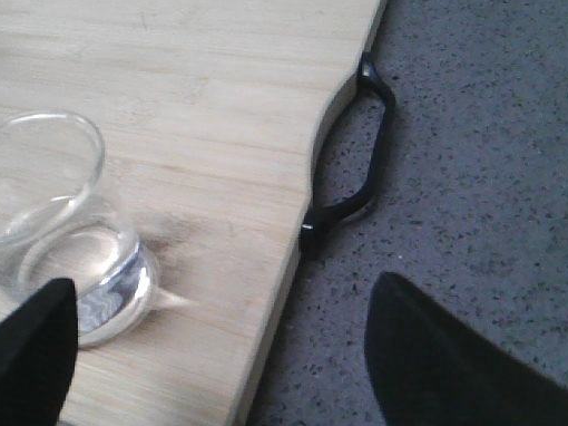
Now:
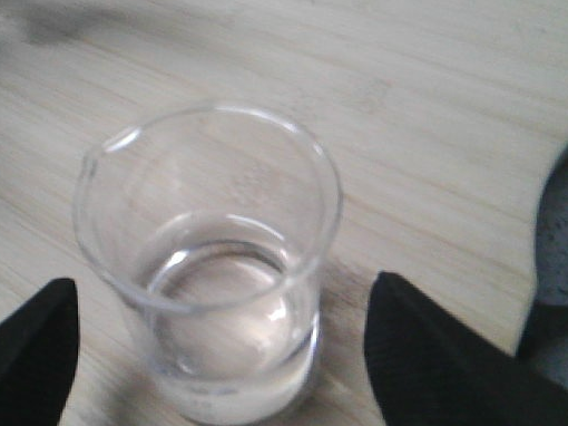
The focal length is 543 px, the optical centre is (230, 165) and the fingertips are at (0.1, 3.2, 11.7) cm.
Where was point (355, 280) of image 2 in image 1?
[183, 224]
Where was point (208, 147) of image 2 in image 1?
[32, 152]
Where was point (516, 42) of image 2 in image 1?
[300, 26]
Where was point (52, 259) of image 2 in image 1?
out of view
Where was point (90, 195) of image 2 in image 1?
out of view
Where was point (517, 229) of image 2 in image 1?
[297, 160]
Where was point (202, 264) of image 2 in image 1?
[60, 240]
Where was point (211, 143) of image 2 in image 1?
[27, 148]
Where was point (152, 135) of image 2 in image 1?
out of view
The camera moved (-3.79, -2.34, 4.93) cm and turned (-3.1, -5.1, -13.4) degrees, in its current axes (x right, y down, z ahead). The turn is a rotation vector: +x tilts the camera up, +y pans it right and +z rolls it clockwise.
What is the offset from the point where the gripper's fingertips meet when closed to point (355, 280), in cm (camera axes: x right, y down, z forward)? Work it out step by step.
Same point in image 1: (183, 224)
Lens distortion: small
Corrected for the turn = (183, 224) rotated by (3.1, 5.1, 13.4) degrees = (222, 188)
Parallax in x = 222 - 355 = -133 px
Pixels from centre = 222 - 230 = -8 px
Depth = (focal length · move right - pixels from centre · move ahead) / parallax = (543 · (-3.79) - (-8) · 4.93) / (-133) = (-2057.97 - (-39.44)) / (-133) = -2018.53 / (-133) = 15.2 cm
Right of the camera = (x - centre x) · depth / focal length = (355 - 230) · 15.2 / 543 = 3.5 cm
Down from the camera = (y - centre y) · depth / focal length = (280 - 165) · 15.2 / 543 = 3.2 cm
Offset = (right, down, depth) - fingertips = (3.5, 3.2, 15.2) - (0.1, 3.2, 11.7) = (3.4, 0.0, 3.5) cm
Between the fingers? no
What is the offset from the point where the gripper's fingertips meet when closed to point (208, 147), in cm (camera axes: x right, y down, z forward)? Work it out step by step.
Same point in image 1: (32, 152)
Lens distortion: small
Corrected for the turn = (32, 152) rotated by (3.1, 5.1, 13.4) degrees = (95, 84)
Parallax in x = 95 - 208 = -113 px
Pixels from centre = 95 - 230 = -135 px
Depth = (focal length · move right - pixels from centre · move ahead) / parallax = (543 · (-3.79) - (-135) · 4.93) / (-113) = (-2057.97 - (-665.55)) / (-113) = -1392.42 / (-113) = 12.3 cm
Right of the camera = (x - centre x) · depth / focal length = (208 - 230) · 12.3 / 543 = -0.5 cm
Down from the camera = (y - centre y) · depth / focal length = (147 - 165) · 12.3 / 543 = -0.4 cm
Offset = (right, down, depth) - fingertips = (-0.5, -0.4, 12.3) - (0.1, 3.2, 11.7) = (-0.6, -3.6, 0.6) cm
Between the fingers? no
